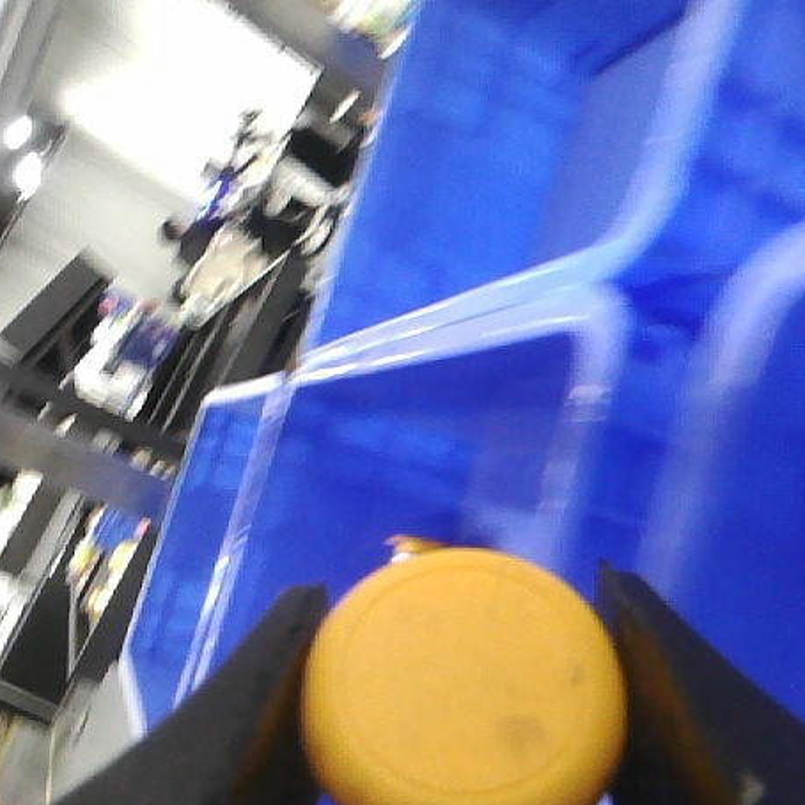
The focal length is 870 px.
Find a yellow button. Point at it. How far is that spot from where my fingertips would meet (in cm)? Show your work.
Where the fingertips would meet: pixel (467, 644), depth ~ 11.7 cm
Yellow button: pixel (463, 683), depth ~ 9.7 cm
Ahead = object depth - fingertip depth = 9.7 - 11.7 = -2.0 cm
Right of the fingertips ~ -0.1 cm
Down from the fingertips ~ -0.1 cm
Distance = sqrt(ahead**2 + right**2 + down**2) = sqrt((-2.0)**2 + (-0.1)**2 + (-0.1)**2) = 2.0 cm
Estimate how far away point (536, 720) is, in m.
0.094
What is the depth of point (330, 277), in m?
0.650
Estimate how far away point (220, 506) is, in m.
1.082
